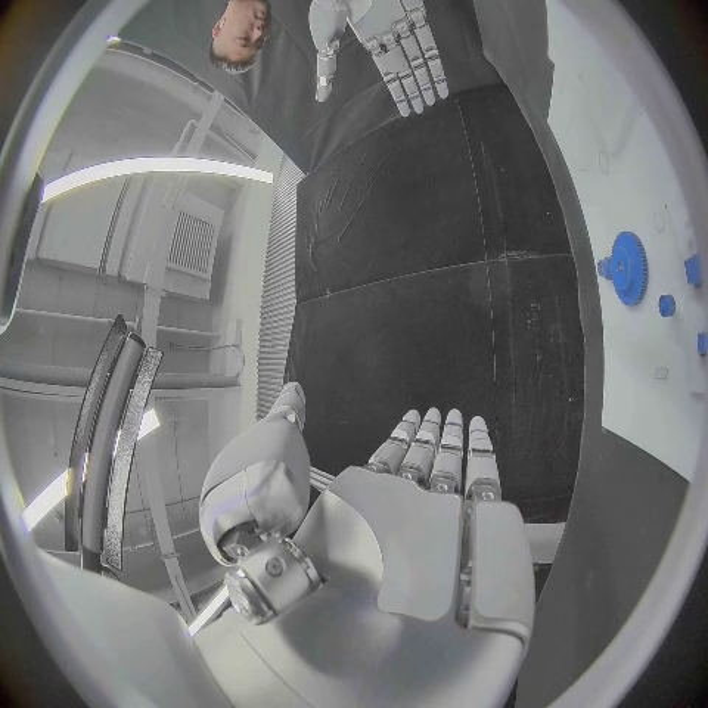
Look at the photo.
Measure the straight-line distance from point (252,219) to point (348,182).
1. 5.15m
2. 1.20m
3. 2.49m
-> 2
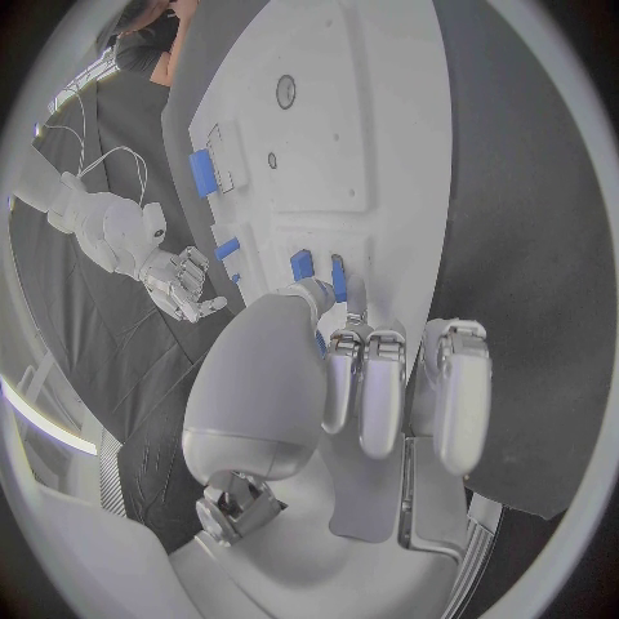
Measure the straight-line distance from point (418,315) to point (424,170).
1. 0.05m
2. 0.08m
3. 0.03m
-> 2
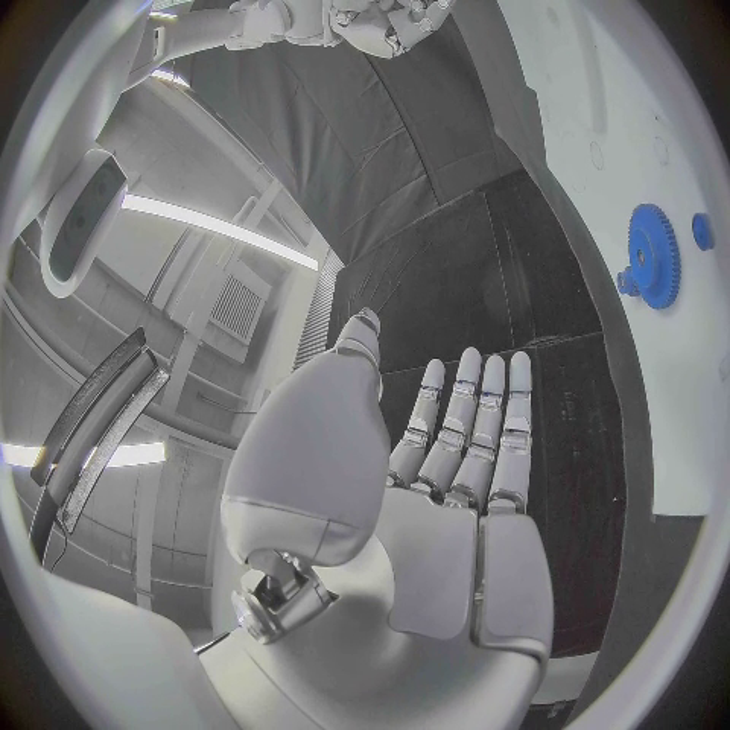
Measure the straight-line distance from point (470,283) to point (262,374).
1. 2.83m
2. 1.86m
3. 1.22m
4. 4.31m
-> 2
